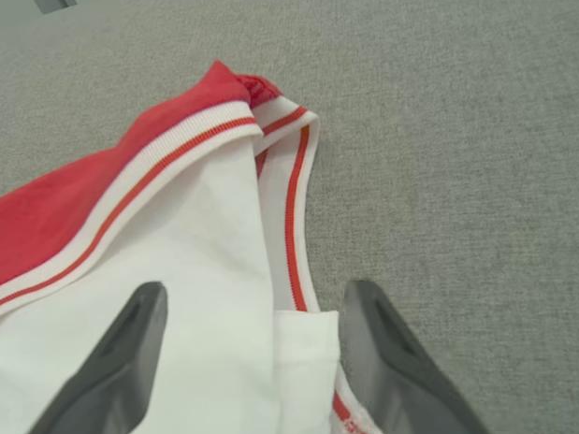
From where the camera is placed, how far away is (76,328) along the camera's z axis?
0.156 meters

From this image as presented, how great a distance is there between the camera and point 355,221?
0.588ft

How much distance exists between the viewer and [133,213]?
6.35 inches

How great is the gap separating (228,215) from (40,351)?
84 mm

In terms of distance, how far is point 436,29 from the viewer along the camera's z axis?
0.240 m

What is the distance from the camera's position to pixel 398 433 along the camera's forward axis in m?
0.076

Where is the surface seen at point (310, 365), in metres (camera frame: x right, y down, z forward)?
(0.006, 0.045, 0.139)

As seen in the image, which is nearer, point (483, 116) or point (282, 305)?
point (282, 305)

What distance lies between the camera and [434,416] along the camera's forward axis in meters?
0.073

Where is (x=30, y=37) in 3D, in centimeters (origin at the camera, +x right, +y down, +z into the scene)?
(-21.7, -15.1, 37.4)

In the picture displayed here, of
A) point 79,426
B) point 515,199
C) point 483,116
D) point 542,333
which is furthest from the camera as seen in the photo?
point 483,116

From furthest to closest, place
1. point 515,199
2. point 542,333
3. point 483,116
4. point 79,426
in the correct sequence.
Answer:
point 483,116, point 515,199, point 542,333, point 79,426

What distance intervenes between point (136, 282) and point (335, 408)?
82 mm

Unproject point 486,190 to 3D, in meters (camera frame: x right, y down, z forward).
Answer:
(0.071, -0.009, 0.176)

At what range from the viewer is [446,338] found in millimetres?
150

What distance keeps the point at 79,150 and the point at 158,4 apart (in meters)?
0.168

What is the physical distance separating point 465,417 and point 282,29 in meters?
0.245

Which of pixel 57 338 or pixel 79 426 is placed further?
pixel 57 338

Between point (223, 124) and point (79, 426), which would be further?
point (223, 124)

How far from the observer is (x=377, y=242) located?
0.172 m

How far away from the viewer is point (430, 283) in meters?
0.160

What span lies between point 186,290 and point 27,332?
6.3 cm

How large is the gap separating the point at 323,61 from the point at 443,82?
0.200ft
